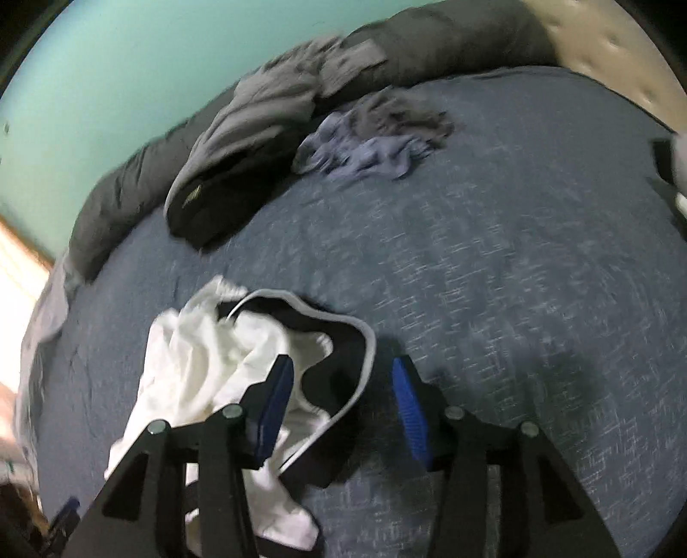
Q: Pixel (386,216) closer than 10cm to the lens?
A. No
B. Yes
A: A.
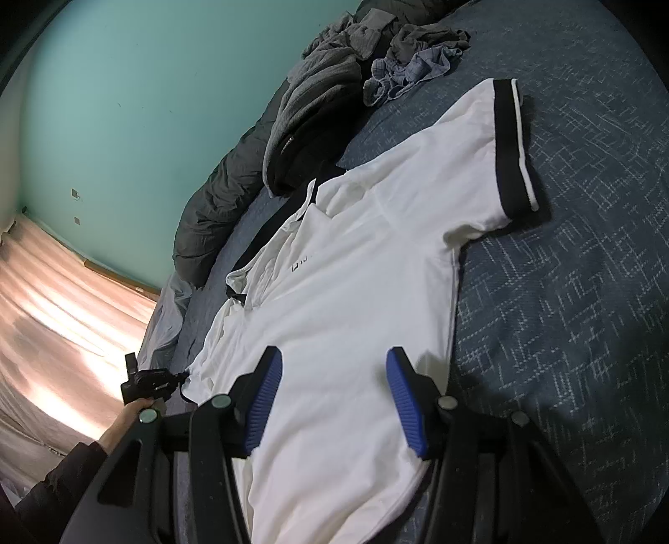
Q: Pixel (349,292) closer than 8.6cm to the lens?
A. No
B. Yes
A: A.
